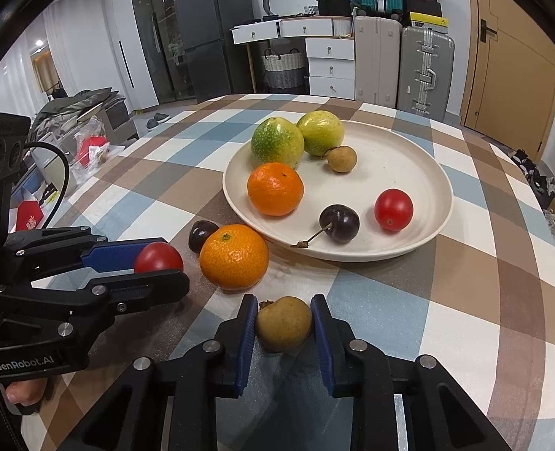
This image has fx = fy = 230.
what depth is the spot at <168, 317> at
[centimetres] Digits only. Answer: 13.4
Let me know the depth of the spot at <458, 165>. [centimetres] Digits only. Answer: 22.5
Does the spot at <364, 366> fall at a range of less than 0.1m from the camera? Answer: yep
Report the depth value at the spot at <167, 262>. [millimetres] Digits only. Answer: 119
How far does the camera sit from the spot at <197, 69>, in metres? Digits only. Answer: 1.752
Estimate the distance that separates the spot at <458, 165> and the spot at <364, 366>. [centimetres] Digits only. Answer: 28.7
